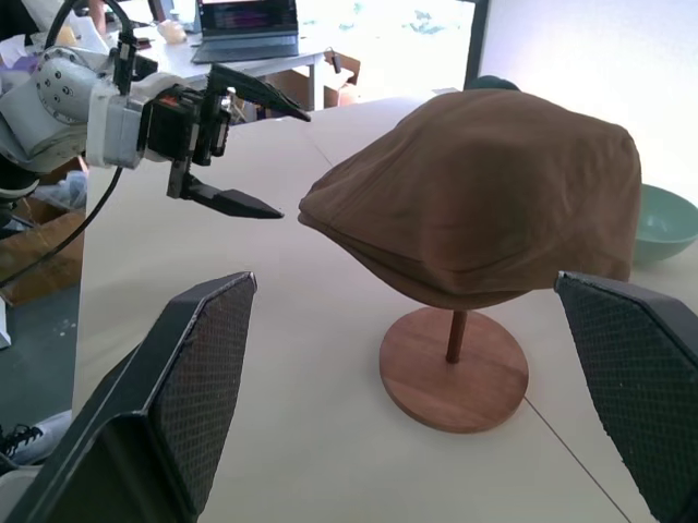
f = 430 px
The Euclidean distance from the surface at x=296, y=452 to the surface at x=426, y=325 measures 171 millimetres.
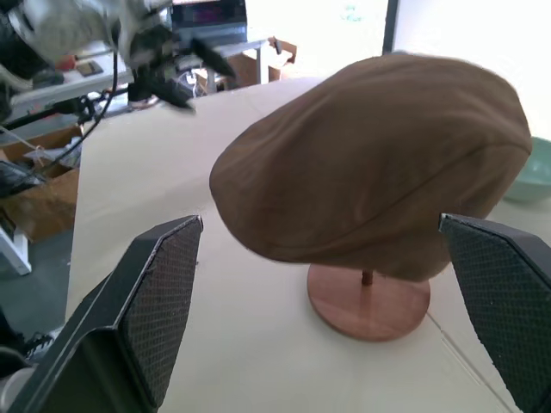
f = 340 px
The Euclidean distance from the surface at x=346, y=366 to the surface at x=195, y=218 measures 283 millimetres.
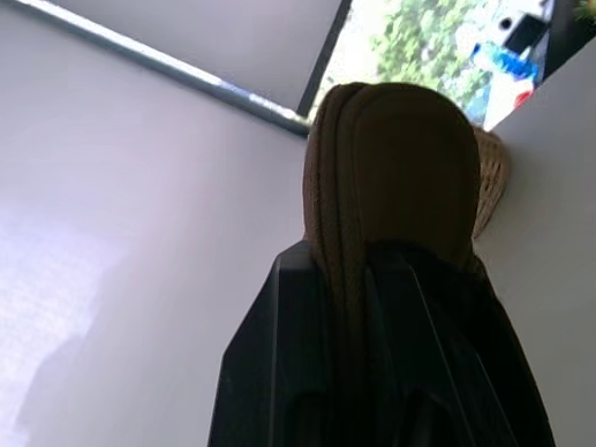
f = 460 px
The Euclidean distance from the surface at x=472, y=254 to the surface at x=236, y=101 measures 818 millimetres.
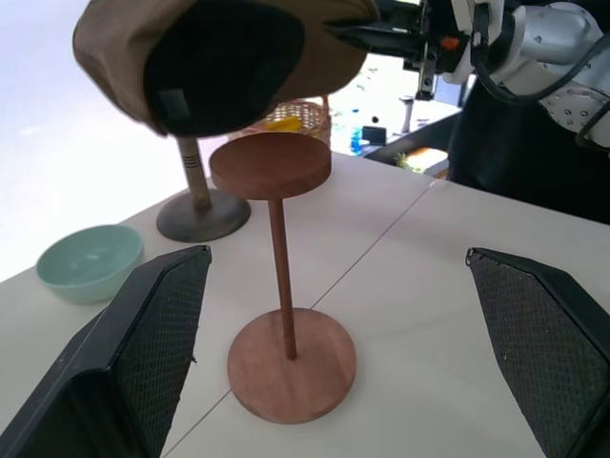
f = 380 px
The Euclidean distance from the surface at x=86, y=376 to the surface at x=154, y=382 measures 15 millimetres.
